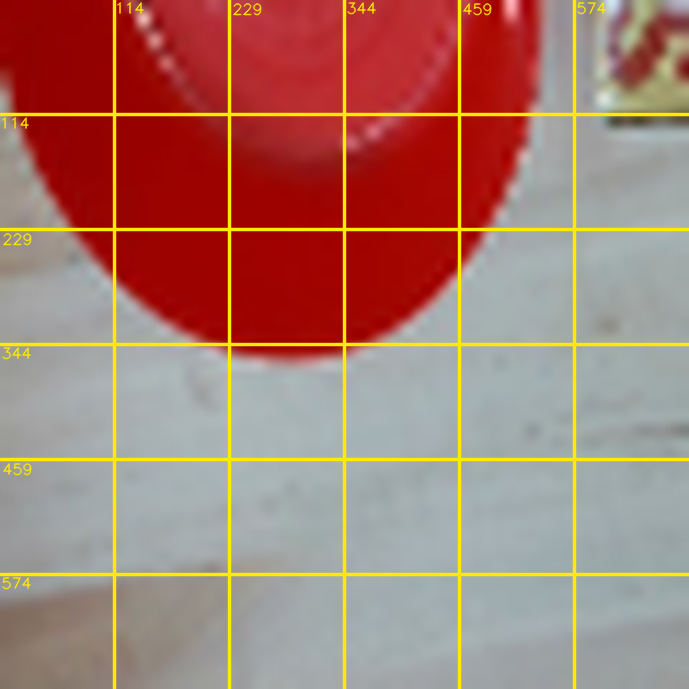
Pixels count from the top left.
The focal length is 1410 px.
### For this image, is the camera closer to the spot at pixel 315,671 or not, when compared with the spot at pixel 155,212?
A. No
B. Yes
A

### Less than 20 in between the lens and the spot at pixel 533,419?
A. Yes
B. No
A

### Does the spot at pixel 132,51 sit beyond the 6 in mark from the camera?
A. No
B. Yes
B

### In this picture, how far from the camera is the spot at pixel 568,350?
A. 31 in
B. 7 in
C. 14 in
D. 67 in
C

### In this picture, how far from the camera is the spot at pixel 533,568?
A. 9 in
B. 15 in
B

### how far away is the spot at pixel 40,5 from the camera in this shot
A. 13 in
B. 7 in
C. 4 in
A

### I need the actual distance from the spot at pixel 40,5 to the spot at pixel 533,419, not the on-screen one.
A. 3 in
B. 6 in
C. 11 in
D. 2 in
B

